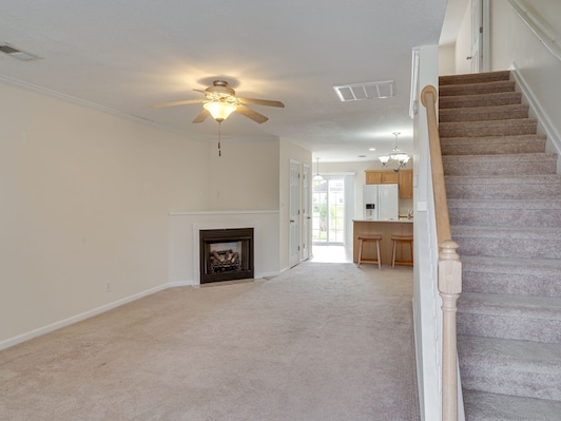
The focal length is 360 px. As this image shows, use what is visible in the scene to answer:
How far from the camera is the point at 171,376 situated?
2.78 metres

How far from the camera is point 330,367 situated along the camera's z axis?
2.88 m

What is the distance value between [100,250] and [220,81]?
2.52m

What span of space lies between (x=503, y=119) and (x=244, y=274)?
4.34 m

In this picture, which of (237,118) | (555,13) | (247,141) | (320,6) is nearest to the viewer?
(320,6)

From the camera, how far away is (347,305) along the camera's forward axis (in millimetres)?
4554

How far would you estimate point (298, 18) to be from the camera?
2.23 m

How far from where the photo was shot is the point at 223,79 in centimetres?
337

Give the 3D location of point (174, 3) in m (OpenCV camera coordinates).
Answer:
(-0.60, -1.18, 2.07)

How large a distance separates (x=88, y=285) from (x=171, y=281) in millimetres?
1576

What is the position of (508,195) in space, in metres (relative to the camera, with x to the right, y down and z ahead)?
(1.80, -0.12, 2.80)

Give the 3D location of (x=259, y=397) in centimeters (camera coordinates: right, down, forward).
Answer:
(-14, 127, 248)

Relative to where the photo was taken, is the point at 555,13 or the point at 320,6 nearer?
the point at 320,6

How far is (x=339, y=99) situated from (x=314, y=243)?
286 inches

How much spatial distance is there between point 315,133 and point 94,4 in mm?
4259

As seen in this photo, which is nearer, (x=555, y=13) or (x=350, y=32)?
(x=350, y=32)

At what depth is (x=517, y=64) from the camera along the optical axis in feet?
12.7

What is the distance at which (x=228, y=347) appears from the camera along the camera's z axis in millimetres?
3304

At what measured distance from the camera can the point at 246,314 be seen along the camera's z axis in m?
4.25

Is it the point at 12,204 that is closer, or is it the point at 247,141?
the point at 12,204

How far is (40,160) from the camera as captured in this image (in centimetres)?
368

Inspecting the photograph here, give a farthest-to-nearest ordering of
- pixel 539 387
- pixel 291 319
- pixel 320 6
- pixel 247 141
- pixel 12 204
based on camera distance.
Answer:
pixel 247 141, pixel 291 319, pixel 12 204, pixel 320 6, pixel 539 387

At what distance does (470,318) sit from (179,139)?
502cm
